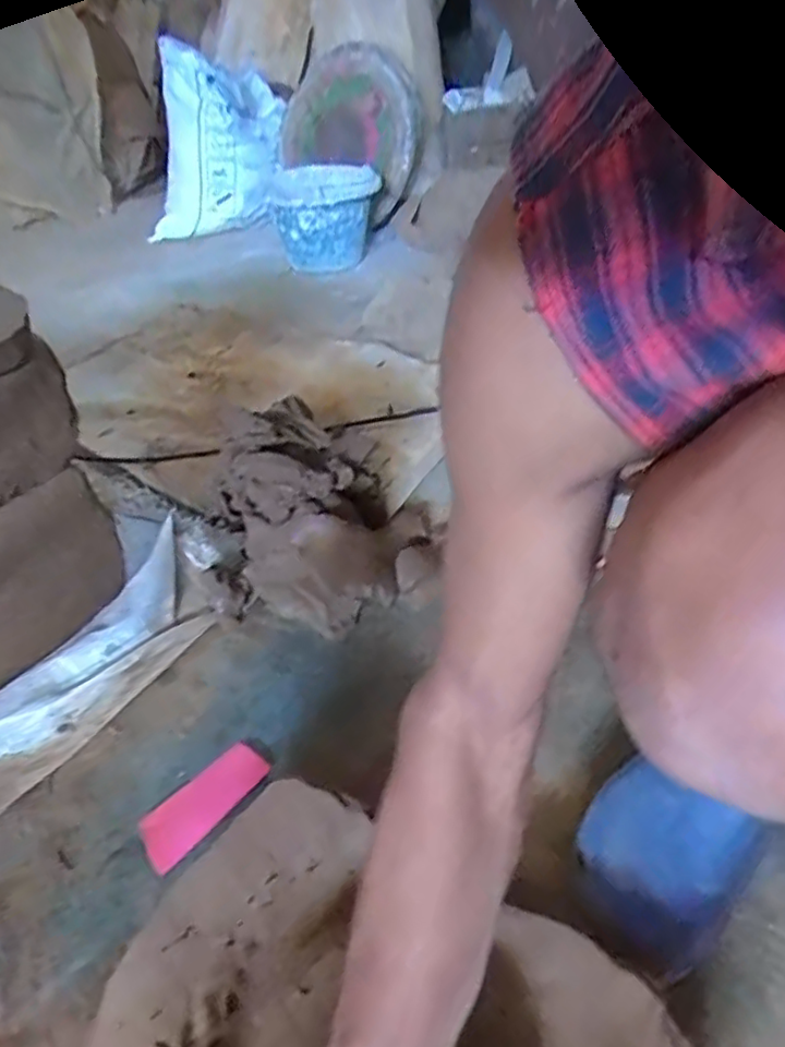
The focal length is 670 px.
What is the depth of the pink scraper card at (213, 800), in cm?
56.1
